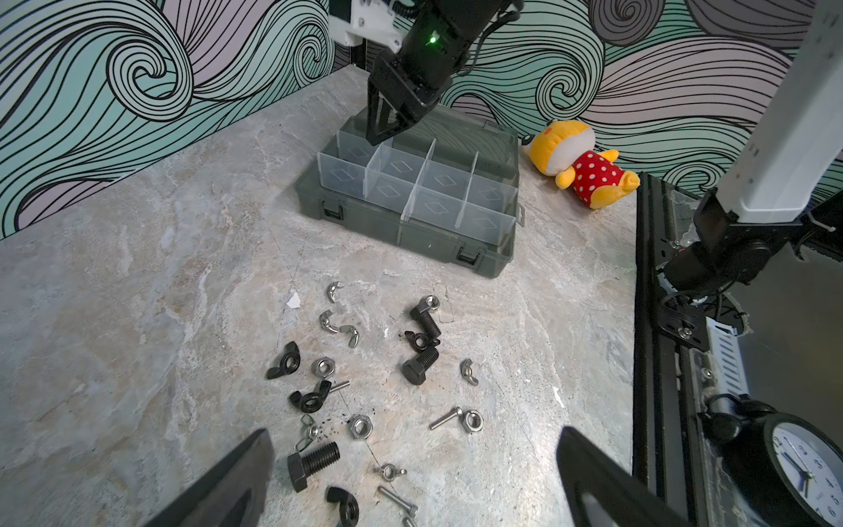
### A pointer held at the thin silver screw at 455,412 should indicate the black bolt at 303,467. Which way in the image does it aim horizontally, left or right? Return JSON.
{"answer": "left"}

### Once the image is turned upside down by a half-turn rotation, is the thin silver screw at 455,412 on the right or left of the black bolt at 303,467? Return JSON.
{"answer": "left"}

